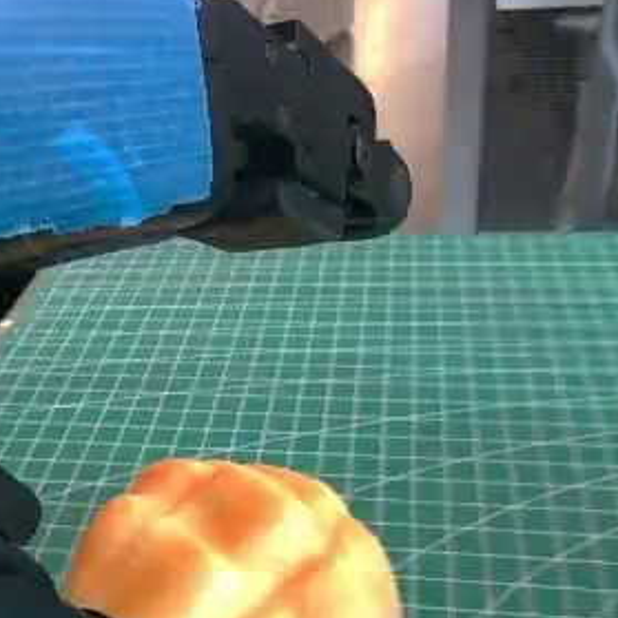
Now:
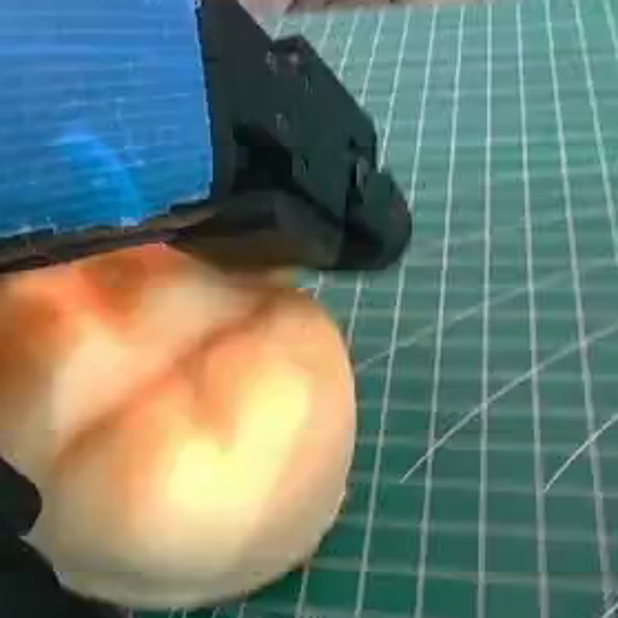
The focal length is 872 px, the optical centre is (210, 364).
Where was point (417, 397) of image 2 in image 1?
[437, 601]
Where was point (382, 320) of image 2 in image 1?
[401, 530]
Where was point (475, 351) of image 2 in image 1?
[477, 562]
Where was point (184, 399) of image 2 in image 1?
out of view
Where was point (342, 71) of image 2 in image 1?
[342, 296]
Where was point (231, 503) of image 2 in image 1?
out of view
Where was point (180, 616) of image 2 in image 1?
out of view
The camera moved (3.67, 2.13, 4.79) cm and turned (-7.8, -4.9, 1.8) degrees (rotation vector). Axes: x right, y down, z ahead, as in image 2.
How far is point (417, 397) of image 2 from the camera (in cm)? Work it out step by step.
Match in image 1: (437, 601)
Lens distortion: small
Without the rotation = (437, 601) rotated by (7.8, 4.9, -1.8) degrees = (517, 473)
Shift in x = 517 - 417 = 100 px
Pixels from centre = 517 - 210 = 307 px
Depth = (focal length * move right - pixels from centre * move ahead) / shift = (872 * 3.67 - 307 * 4.79) / 100 = (3200.24 - 1470.53) / 100 = 1729.71 / 100 = 17.3 cm
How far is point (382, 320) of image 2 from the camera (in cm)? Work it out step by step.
Match in image 1: (401, 530)
Lens distortion: small
Without the rotation = (401, 530) rotated by (7.8, 4.9, -1.8) degrees = (480, 404)
Shift in x = 480 - 382 = 98 px
Pixels from centre = 480 - 210 = 270 px
Depth = (focal length * move right - pixels from centre * move ahead) / shift = (872 * 3.67 - 270 * 4.79) / 98 = (3200.24 - 1293.3) / 98 = 1906.94 / 98 = 19.5 cm
